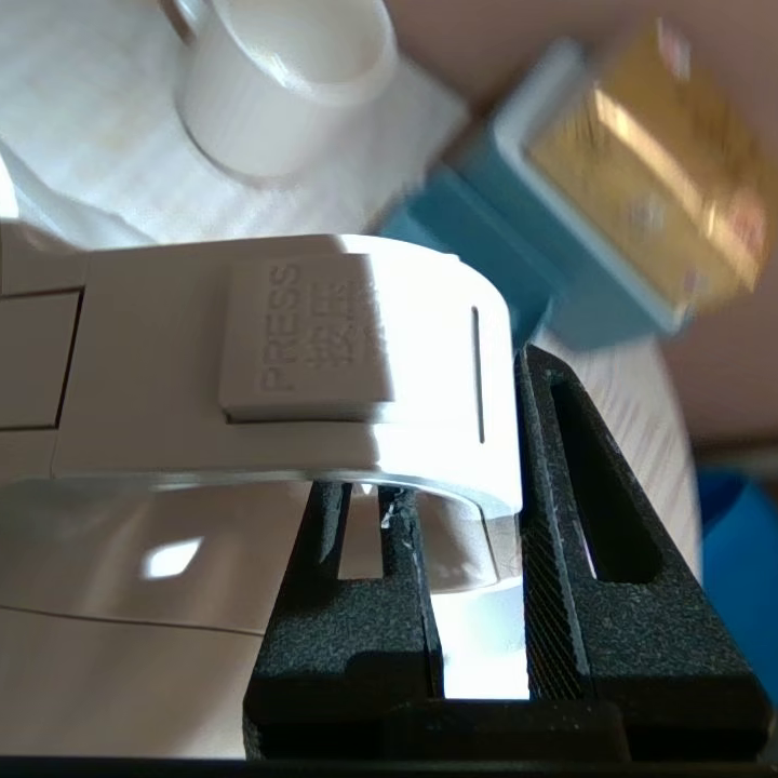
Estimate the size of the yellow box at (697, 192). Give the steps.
Actual size ~ 13.6 cm
Edge pixels: (592, 84), (764, 262)
Size in pixels = sqrt((764 - 592)**2 + (262 - 84)**2) = 248 px
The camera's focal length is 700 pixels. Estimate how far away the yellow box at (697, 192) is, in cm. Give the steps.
Distance from the camera = focal length * actual size / size in pixels = 700 * 13.6 / 248 = 38.4 cm
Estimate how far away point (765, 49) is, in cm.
41.4
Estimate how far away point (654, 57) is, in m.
0.374
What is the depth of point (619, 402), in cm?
51.6
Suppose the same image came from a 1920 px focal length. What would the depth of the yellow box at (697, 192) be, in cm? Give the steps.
Distance from the camera = focal length * actual size / size in pixels = 1920 * 13.6 / 248 = 105.3 cm
